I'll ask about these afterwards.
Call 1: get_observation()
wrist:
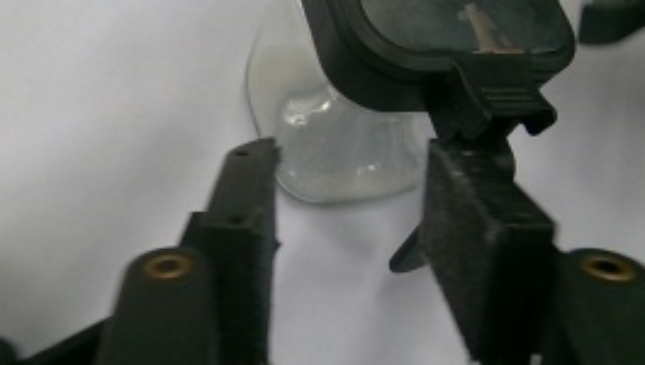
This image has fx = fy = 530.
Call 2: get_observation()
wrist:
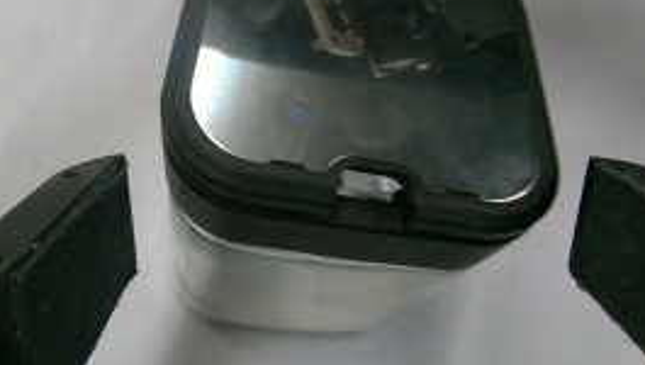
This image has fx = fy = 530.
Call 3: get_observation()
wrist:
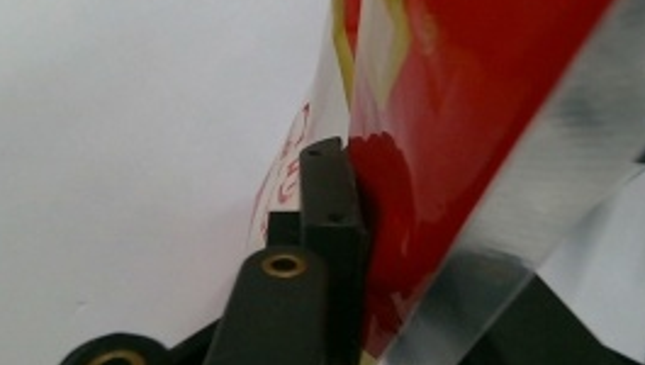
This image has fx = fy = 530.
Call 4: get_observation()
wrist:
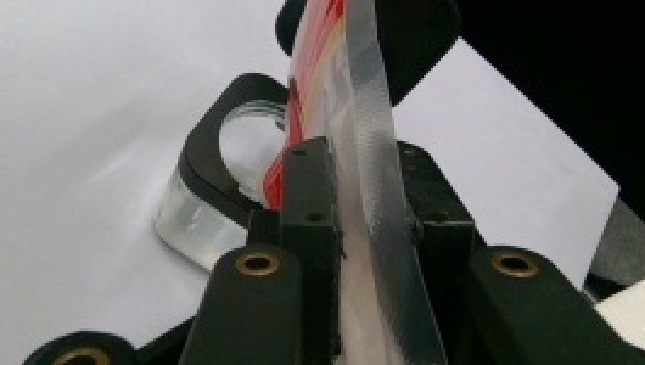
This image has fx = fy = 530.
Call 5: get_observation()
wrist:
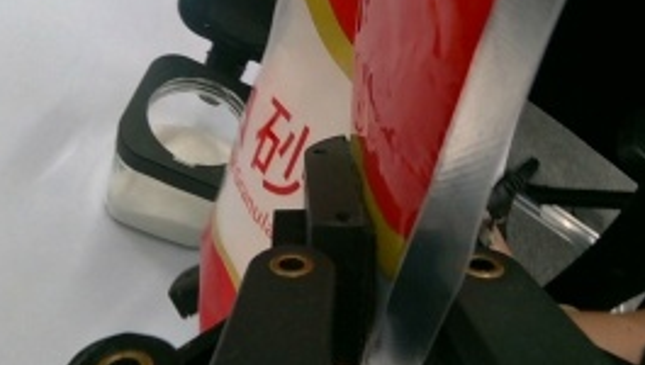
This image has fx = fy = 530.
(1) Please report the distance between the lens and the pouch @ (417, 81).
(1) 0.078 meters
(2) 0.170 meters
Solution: 1
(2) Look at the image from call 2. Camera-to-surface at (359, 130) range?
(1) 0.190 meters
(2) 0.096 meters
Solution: 2
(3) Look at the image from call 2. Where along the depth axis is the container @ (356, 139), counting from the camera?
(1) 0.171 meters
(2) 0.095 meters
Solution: 2
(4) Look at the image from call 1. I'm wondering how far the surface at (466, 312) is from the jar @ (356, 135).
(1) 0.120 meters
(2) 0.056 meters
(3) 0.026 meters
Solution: 1
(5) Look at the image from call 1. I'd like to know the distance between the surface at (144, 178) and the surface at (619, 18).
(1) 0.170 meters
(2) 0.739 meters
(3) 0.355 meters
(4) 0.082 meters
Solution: 1
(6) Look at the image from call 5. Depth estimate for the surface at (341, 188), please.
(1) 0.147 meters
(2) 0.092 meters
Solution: 2
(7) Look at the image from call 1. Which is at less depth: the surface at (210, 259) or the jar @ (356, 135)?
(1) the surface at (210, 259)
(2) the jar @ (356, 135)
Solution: 1
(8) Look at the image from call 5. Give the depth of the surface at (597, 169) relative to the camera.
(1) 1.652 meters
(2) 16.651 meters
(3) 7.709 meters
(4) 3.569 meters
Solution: 1
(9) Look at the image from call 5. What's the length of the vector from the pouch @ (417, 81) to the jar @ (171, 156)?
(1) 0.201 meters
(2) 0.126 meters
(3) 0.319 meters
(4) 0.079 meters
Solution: 1
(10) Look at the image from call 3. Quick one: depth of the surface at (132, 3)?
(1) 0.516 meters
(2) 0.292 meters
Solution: 2
